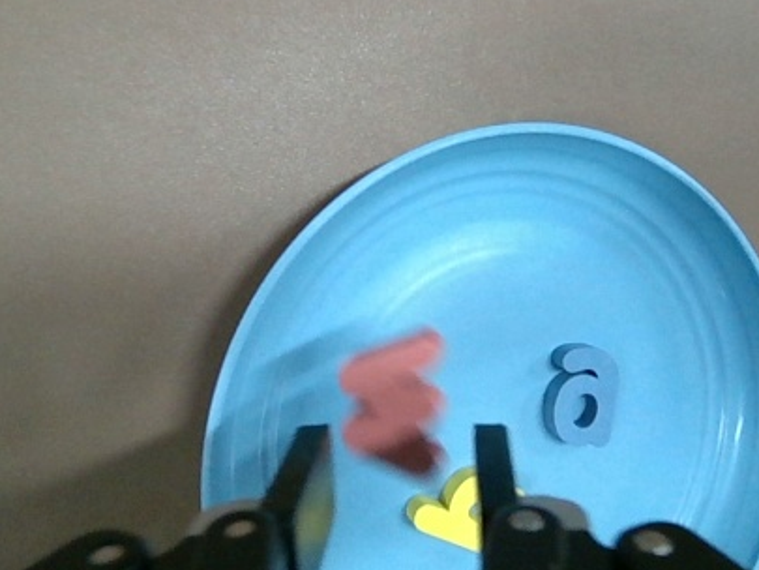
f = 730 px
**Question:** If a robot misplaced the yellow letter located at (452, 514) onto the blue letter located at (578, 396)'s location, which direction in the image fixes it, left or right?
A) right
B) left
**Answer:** B

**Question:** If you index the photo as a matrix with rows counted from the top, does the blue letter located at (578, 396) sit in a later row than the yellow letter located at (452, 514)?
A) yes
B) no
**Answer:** B

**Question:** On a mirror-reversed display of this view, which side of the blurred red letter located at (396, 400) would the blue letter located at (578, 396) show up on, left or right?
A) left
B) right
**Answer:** A

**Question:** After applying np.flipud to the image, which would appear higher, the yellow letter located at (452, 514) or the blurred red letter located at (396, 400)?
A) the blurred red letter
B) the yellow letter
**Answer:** B

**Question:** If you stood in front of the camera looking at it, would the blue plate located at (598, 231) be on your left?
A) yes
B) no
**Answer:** A

